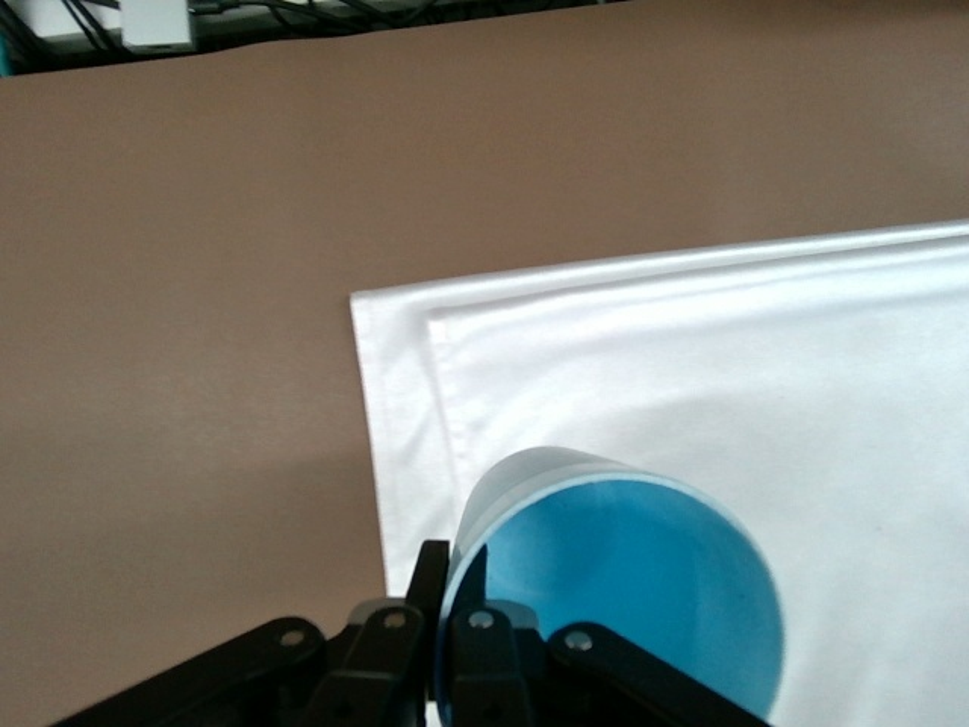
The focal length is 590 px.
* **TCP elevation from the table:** 173 mm.
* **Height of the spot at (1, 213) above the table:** 0 mm.
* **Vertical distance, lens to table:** 339 mm.
